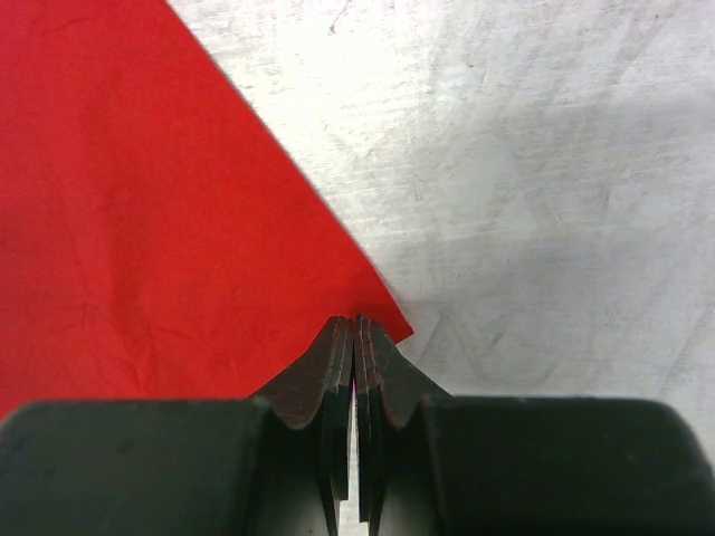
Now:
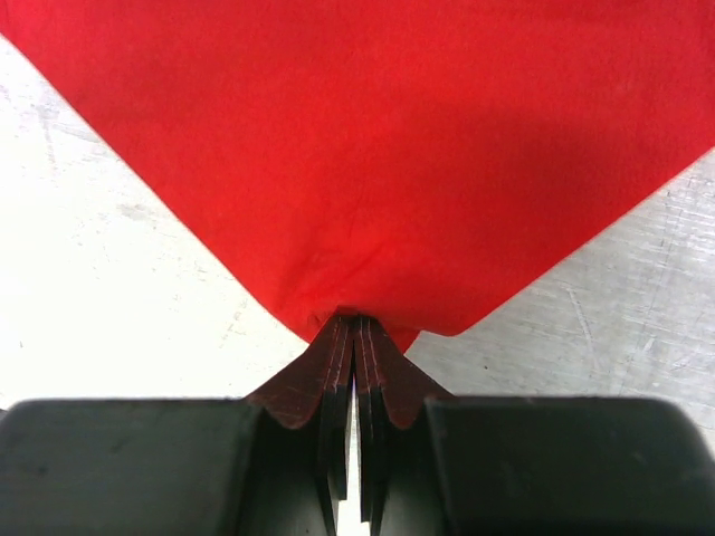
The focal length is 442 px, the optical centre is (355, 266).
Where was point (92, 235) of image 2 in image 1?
out of view
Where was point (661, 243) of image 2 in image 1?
hidden
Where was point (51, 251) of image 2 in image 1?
out of view
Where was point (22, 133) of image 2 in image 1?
out of view
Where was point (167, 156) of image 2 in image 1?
out of view
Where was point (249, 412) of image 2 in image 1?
on the gripper
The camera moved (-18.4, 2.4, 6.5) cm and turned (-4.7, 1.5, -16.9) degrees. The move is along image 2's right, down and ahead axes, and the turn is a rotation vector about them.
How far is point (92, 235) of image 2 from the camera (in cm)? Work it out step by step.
Same point in image 1: out of view, so can't triangulate
Estimated depth ≈ 17.1 cm
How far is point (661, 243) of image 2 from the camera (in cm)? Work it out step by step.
Same point in image 1: hidden, so can't triangulate
Estimated depth ≈ 12.6 cm
